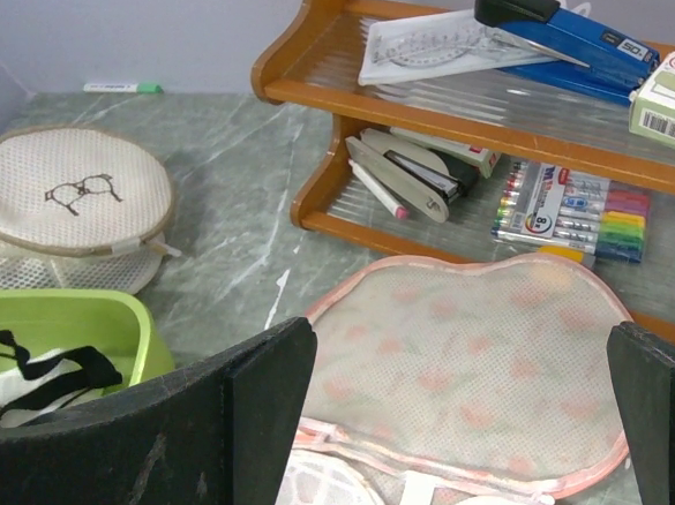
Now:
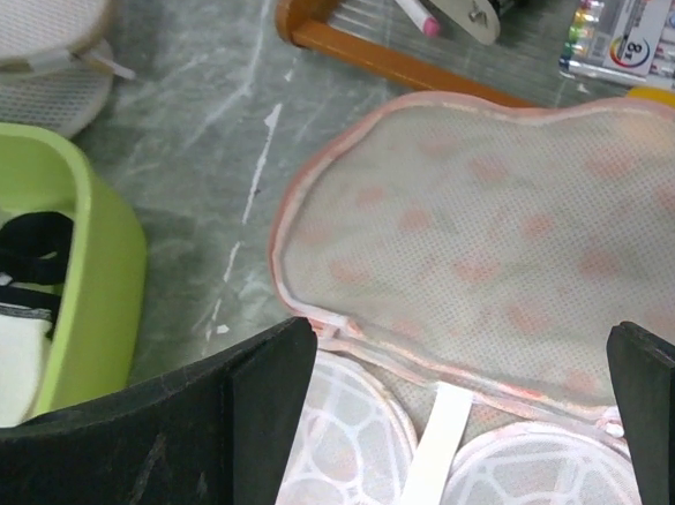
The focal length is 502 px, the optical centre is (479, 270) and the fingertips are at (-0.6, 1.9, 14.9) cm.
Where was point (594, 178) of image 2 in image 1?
[517, 308]
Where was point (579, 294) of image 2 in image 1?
[512, 393]
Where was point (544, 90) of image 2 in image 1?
[483, 251]
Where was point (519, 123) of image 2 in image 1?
[464, 274]
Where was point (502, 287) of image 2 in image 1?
[455, 393]
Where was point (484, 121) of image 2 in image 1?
[439, 274]
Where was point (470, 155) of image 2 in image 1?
[429, 298]
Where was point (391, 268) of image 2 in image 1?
[371, 383]
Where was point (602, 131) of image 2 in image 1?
[521, 276]
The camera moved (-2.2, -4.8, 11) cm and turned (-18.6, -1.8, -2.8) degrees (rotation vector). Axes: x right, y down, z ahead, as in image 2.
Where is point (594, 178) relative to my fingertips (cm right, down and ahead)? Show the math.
Match in image 1: (517, 308)
Lens distortion: small
With the camera's turn undone = (517, 308) rotated by (18.6, 1.8, 2.8) degrees = (536, 145)
Parallax in x = 536 - 594 = -58 px
Pixels from centre = 536 - 479 = 57 px
Depth = (focal length · move right - pixels from centre · move ahead) / parallax = (502 · (-2.2) - 57 · 11) / (-58) = (-1104.4 - 627) / (-58) = -1731.4 / (-58) = 29.9 cm
Right of the camera = (x - centre x) · depth / focal length = (594 - 479) · 29.9 / 502 = 6.8 cm
Down from the camera = (y - centre y) · depth / focal length = (178 - 270) · 29.9 / 502 = -5.5 cm
From the fingertips = (right, down, depth) - fingertips = (6.8, -5.5, 29.9) - (-0.6, 1.9, 14.9) = (7.4, -7.4, 15.0) cm
Between the fingers? no
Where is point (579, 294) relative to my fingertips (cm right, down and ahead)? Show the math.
Match in image 1: (512, 393)
Lens distortion: small
With the camera's turn undone = (512, 393) rotated by (18.6, 1.8, 2.8) degrees = (525, 230)
Parallax in y = 230 - 294 = -64 px
Pixels from centre = 230 - 270 = -40 px
Depth = (focal length · move down - pixels from centre · move ahead) / parallax = (502 · (-4.8) - (-40) · 11) / (-64) = (-2409.6 - (-440)) / (-64) = -1969.6 / (-64) = 30.8 cm
Right of the camera = (x - centre x) · depth / focal length = (579 - 479) · 30.8 / 502 = 6.1 cm
Down from the camera = (y - centre y) · depth / focal length = (294 - 270) · 30.8 / 502 = 1.5 cm
From the fingertips = (right, down, depth) - fingertips = (6.1, 1.5, 30.8) - (-0.6, 1.9, 14.9) = (6.7, -0.4, 15.9) cm
Between the fingers? no
